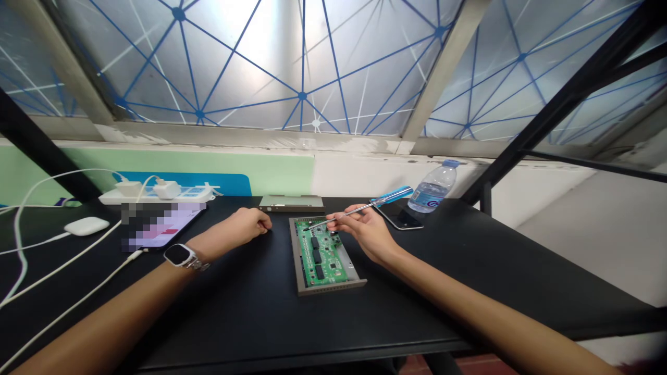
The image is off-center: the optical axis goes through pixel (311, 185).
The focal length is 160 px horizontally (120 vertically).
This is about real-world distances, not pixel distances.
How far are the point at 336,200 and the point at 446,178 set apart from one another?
0.968 ft

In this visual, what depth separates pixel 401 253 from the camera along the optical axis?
24.1 centimetres

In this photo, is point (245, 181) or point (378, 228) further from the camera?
point (245, 181)

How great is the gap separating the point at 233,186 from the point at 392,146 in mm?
524

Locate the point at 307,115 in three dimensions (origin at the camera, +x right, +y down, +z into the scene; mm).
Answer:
(-12, -256, 449)

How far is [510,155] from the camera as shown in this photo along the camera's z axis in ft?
1.51

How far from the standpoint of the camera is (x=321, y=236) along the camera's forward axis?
342mm

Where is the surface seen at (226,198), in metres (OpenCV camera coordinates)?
(-0.257, 0.052, 0.496)

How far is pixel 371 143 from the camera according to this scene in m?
0.51

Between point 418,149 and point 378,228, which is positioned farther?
point 418,149

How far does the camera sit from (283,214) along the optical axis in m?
0.41

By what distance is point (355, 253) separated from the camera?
1.035ft

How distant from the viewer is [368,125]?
483 mm

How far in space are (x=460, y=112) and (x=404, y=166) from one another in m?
0.30

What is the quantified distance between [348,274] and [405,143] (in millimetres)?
506

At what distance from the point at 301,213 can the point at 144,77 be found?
0.54 m

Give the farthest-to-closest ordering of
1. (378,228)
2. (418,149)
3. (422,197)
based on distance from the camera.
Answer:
1. (418,149)
2. (422,197)
3. (378,228)

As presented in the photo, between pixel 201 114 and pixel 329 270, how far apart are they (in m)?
0.55

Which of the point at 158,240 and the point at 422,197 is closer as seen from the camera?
the point at 158,240

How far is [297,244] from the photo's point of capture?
0.981 ft

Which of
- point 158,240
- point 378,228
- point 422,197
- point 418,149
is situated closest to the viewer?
point 378,228

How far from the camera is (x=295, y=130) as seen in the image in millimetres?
475

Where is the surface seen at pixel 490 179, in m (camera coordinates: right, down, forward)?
(0.559, -0.029, 0.515)
